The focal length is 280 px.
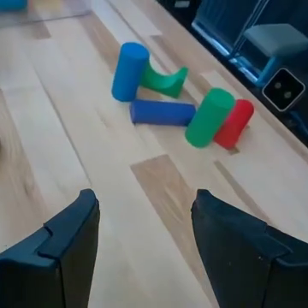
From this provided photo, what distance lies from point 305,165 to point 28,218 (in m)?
0.309

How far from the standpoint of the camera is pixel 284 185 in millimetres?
315

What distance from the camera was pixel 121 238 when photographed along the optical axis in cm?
22.1

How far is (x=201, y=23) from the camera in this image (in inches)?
96.53

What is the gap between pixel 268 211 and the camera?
0.934 ft

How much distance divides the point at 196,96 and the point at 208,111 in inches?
3.78

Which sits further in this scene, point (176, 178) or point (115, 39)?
point (115, 39)

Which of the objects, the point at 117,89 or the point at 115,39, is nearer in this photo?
the point at 117,89

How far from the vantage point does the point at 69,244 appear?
0.203 feet

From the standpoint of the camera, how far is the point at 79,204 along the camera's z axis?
0.087 m

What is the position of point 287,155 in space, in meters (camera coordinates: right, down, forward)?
(0.155, 0.002, 0.348)

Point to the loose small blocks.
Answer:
(162, 113)

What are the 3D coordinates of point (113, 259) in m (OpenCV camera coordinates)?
(-0.031, 0.081, 0.209)

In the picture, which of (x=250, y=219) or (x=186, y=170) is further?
(x=186, y=170)

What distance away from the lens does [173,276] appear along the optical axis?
215 mm

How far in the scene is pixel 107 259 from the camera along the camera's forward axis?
0.207 metres

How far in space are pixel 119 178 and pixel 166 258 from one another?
3.18 inches

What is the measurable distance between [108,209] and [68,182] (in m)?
0.043
